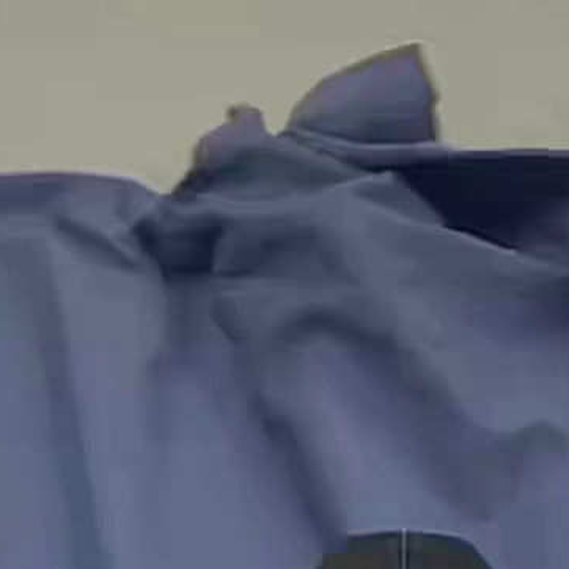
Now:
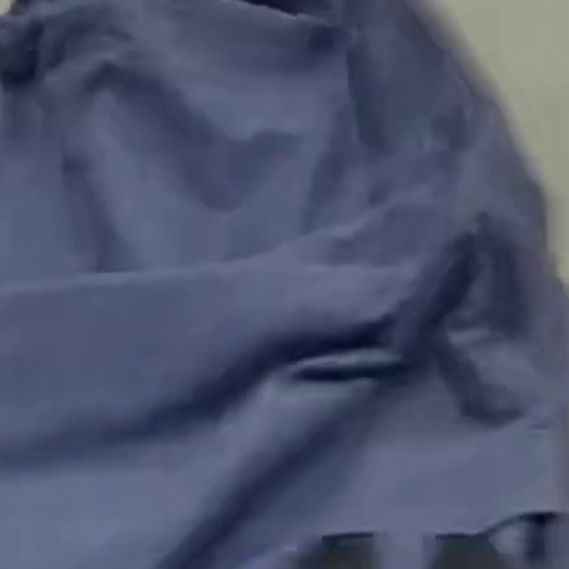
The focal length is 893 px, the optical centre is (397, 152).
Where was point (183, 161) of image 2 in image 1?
[427, 454]
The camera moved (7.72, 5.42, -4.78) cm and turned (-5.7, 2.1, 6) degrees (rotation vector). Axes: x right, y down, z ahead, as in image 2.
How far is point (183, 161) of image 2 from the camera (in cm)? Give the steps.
Same point in image 1: (427, 454)
Lens distortion: too large to triangulate
Depth by eye ≈ 28.8 cm
